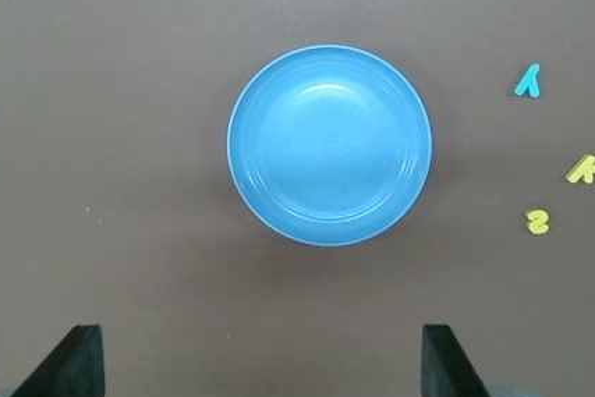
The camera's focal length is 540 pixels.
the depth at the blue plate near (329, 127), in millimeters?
around 540 millimetres
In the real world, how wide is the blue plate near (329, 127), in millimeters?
around 198 millimetres
